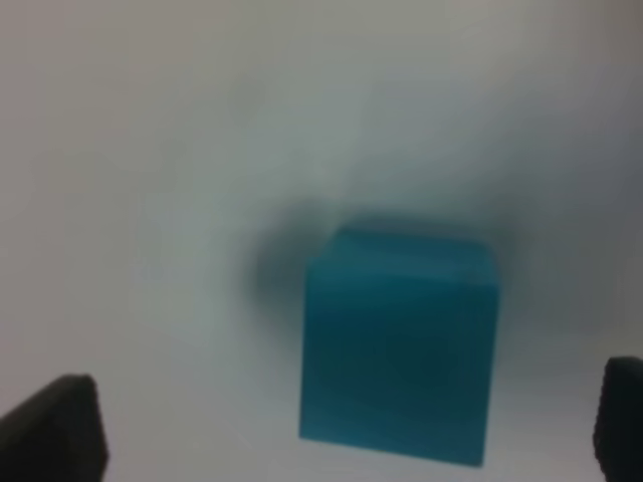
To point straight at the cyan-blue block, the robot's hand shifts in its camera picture up.
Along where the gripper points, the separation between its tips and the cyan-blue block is 0.01 meters.
